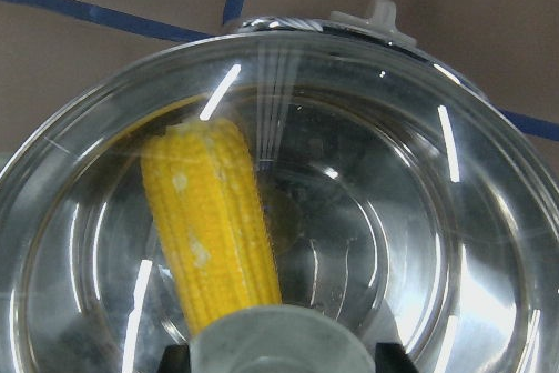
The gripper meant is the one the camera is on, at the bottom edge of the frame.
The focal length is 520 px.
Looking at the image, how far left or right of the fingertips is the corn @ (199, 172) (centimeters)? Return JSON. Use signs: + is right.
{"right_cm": -3.2}
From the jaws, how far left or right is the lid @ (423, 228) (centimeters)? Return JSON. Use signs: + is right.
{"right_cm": 8.0}
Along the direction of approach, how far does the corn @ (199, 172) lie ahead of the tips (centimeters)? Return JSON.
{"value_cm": 7.3}
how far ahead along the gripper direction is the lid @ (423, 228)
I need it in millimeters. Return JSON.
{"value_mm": 108}
